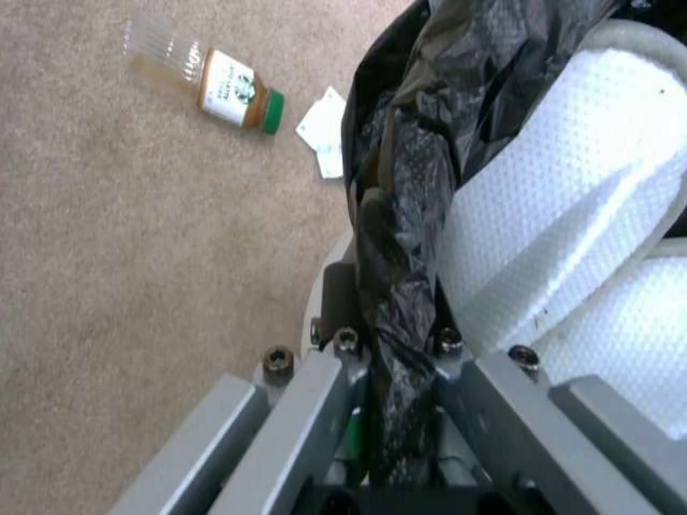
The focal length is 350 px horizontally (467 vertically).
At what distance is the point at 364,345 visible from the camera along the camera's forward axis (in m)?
0.101

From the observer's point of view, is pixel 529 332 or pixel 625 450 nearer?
pixel 625 450

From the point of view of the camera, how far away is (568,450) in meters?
0.064

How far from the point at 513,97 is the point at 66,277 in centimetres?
35.2

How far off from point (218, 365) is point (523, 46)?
1.038 feet

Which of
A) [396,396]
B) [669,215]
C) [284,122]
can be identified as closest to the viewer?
[396,396]

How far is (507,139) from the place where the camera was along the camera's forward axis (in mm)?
122

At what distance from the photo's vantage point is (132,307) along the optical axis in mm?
316

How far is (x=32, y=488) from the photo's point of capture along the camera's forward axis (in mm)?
257

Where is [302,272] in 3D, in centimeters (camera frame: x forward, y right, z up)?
(40.2, -4.6, -1.4)

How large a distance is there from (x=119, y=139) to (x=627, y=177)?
15.75 inches

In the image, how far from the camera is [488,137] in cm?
11.8

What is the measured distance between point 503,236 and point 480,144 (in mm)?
41

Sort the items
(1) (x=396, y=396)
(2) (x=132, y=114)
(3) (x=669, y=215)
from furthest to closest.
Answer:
(2) (x=132, y=114) > (3) (x=669, y=215) > (1) (x=396, y=396)

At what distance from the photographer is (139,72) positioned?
0.372 m

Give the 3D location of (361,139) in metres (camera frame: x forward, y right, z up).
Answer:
(0.133, 0.007, 0.033)

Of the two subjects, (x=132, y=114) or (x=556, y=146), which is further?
(x=132, y=114)

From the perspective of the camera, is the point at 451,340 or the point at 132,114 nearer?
the point at 451,340

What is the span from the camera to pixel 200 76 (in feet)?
1.281

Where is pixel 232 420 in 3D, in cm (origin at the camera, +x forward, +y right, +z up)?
(7.5, -2.3, -2.6)

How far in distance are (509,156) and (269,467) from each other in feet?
0.413

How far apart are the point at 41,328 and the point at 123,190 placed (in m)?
0.112

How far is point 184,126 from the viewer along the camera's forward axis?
38.0 cm
